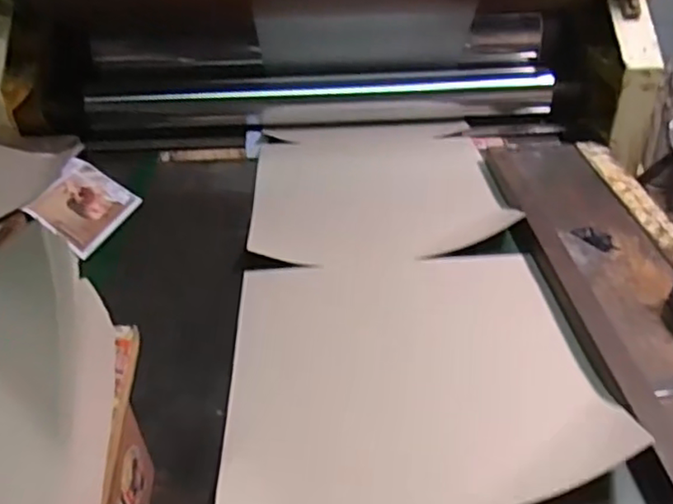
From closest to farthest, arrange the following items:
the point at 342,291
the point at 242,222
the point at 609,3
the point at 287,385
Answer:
the point at 287,385 < the point at 342,291 < the point at 242,222 < the point at 609,3

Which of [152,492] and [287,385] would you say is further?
[287,385]

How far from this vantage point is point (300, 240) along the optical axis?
1066 mm

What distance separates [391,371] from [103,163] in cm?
75.2

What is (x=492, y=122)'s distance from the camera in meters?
1.475

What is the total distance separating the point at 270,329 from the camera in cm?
88.8

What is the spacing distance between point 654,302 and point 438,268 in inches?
12.58

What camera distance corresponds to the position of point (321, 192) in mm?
1193

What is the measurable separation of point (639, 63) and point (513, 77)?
28.5cm

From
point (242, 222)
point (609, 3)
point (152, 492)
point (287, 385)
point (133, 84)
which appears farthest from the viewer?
point (133, 84)

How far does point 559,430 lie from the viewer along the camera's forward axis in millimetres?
728

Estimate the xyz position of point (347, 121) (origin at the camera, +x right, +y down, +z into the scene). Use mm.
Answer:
(27, -306, 1503)

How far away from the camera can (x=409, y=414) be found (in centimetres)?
79.7

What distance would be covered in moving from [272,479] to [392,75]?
106.4 centimetres

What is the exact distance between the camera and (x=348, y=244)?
1.061 metres

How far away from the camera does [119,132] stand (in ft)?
4.468

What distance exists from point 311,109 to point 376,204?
0.411m

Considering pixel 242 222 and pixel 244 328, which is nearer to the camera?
pixel 244 328

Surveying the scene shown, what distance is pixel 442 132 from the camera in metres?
1.402

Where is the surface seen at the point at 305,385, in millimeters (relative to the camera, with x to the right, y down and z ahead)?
(-39, 169, 819)

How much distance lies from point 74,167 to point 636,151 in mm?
1091

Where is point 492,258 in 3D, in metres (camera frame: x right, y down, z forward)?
(0.249, 0.010, 1.009)

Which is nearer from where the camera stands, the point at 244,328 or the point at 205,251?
the point at 244,328
